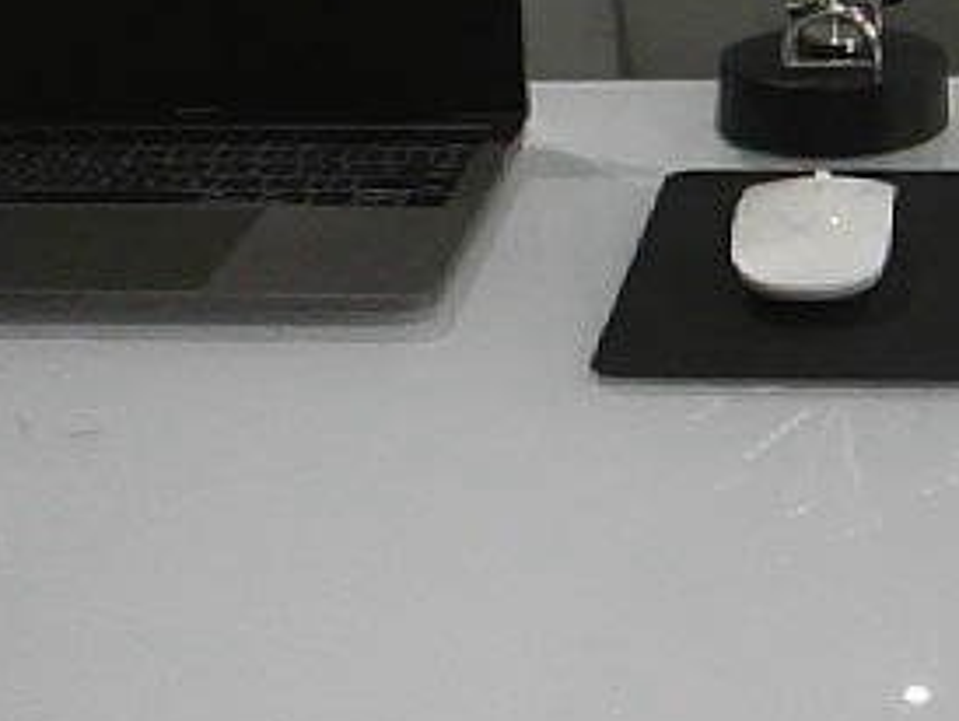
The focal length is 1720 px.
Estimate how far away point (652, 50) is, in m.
0.999
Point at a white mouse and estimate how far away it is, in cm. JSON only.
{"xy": [806, 239], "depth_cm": 62.0}
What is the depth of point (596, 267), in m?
0.657
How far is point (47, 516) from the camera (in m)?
0.504
